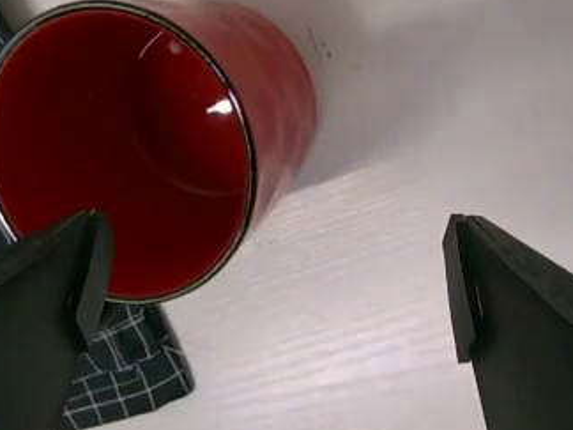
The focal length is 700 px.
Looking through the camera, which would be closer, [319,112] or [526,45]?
[526,45]

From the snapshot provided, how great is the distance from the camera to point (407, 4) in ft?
0.782

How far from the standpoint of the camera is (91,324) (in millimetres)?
150

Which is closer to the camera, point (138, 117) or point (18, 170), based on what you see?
point (18, 170)

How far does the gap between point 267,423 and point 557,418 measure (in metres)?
0.237

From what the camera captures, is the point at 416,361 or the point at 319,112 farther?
the point at 416,361

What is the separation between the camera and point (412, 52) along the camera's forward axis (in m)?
0.244

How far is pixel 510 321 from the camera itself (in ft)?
0.368

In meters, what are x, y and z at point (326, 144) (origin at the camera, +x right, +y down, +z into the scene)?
(0.015, -0.027, 0.265)

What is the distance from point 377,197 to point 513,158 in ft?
0.172

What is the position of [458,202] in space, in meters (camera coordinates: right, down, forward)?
(0.064, -0.005, 0.258)

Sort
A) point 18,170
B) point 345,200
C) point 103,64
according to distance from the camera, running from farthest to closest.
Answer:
point 345,200
point 103,64
point 18,170

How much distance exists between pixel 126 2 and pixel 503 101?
134 mm

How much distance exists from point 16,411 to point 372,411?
0.684ft

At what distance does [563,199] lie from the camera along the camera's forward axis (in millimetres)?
247

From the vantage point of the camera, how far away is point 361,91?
254 millimetres

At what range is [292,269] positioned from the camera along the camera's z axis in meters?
0.287

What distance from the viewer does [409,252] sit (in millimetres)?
271

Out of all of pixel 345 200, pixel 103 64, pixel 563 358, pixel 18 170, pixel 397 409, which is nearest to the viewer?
pixel 563 358

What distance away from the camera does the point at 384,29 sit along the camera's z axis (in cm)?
24.4

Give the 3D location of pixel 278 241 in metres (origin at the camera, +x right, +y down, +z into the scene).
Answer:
(-0.003, 0.010, 0.285)

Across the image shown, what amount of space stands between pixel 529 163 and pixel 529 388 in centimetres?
15.7

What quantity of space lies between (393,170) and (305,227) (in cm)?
4.3
